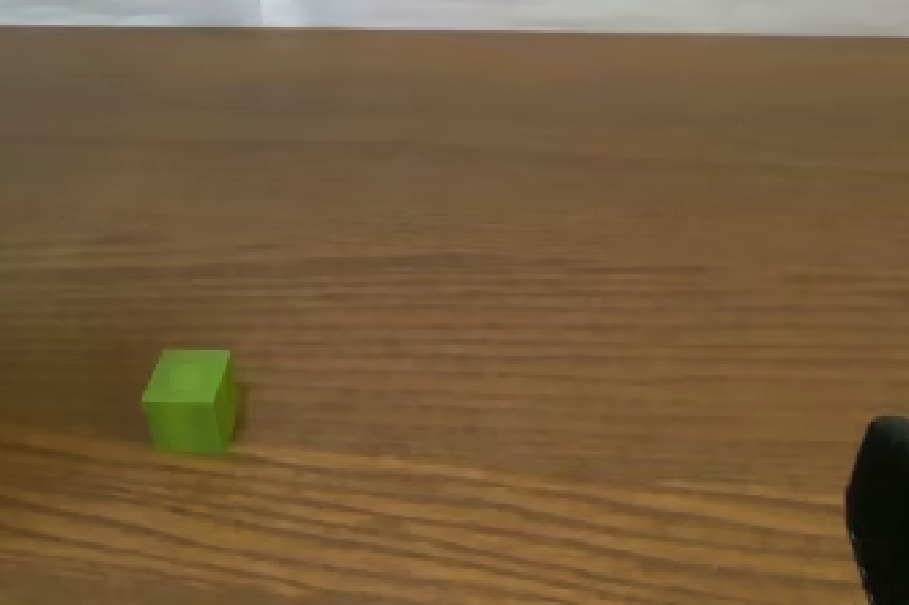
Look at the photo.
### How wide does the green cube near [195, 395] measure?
3.3 cm

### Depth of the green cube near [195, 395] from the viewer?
32.2 cm

